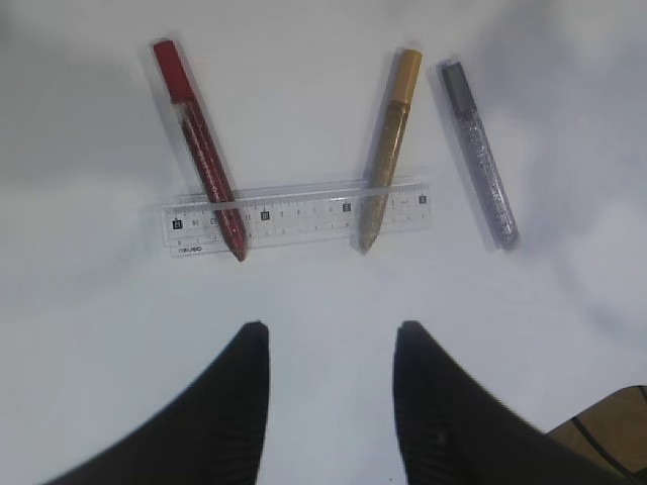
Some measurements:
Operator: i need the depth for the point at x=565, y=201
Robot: Around 35.2 cm.
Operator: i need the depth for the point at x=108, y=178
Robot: Around 28.5 cm.
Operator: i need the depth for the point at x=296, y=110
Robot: Around 30.4 cm.
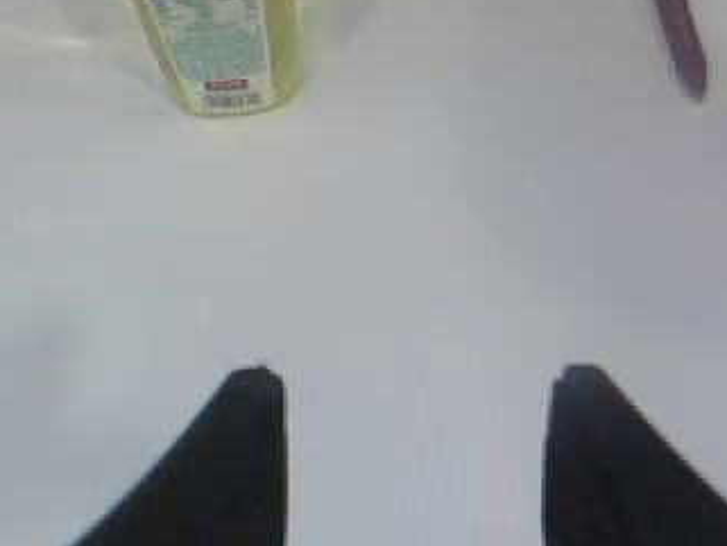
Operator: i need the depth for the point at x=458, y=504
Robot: Around 45.9 cm.
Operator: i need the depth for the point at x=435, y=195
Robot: Around 49.4 cm.
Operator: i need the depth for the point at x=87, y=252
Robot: Around 49.0 cm.
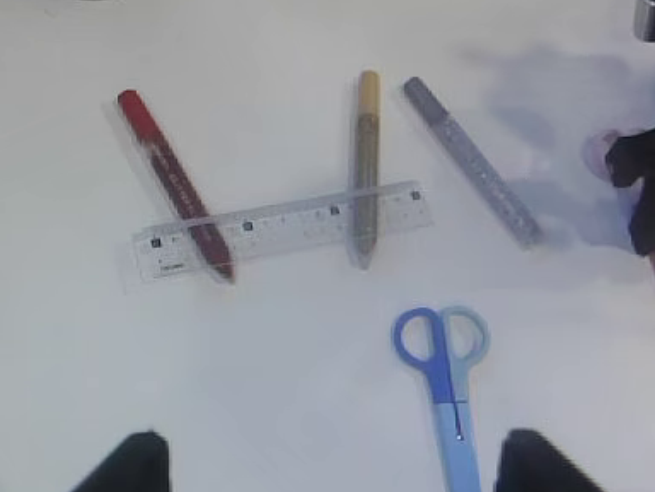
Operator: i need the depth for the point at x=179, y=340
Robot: Around 43.6 cm.
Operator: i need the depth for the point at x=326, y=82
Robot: Around 52.4 cm.
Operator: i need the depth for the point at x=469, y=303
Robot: Around 47.4 cm.
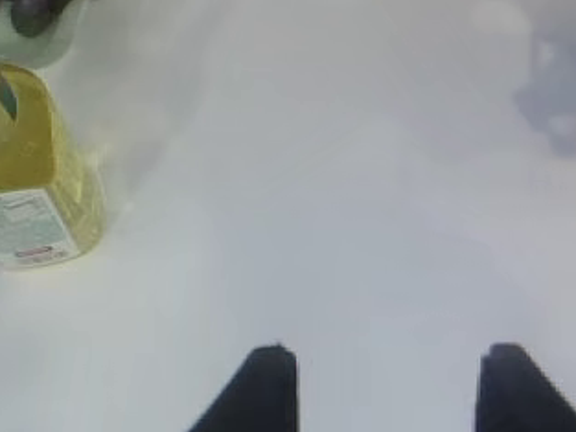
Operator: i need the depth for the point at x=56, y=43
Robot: Around 50.0 cm.
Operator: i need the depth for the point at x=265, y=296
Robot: Around 50.6 cm.
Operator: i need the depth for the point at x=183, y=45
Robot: Around 55.0 cm.
